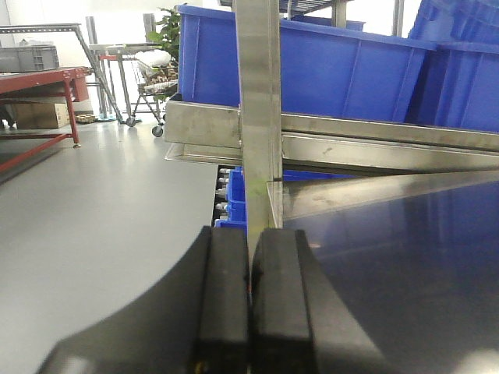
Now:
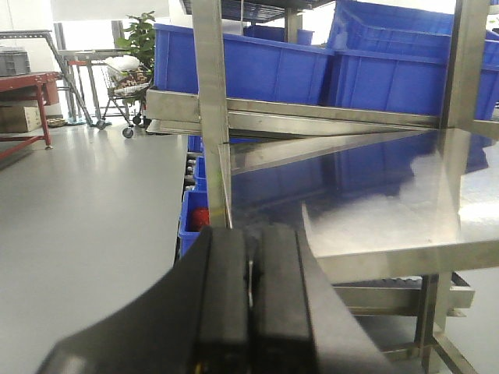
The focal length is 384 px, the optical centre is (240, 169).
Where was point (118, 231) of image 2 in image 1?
[140, 248]
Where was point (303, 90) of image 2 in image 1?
[387, 102]
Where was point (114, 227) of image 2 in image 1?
[136, 244]
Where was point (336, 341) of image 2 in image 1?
on the gripper
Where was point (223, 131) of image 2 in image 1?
[274, 162]
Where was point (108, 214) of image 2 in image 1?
[131, 227]
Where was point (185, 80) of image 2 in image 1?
[221, 87]
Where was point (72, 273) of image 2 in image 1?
[86, 303]
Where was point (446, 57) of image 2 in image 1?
out of view
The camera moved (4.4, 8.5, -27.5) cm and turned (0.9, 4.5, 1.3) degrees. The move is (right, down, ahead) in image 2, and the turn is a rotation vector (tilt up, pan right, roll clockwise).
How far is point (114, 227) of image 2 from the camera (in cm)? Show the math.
In image 1: (136, 244)
Lens distortion: small
With the camera's turn undone = (136, 244) rotated by (-0.9, -4.5, -1.3) degrees = (104, 255)
Parallax in y = 255 - 227 = 28 px
Pixels from centre = 255 - 169 = 86 px
Depth = (focal length · move down - pixels from centre · move ahead) / parallax = (384 · 8.5 - 86 · (-27.5)) / 28 = (3264 - (-2365)) / 28 = 5629 / 28 = 201.0 cm
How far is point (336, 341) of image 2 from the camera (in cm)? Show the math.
In image 1: it moves with the camera, so can't triangulate
Estimated depth ≈ 6.8 cm
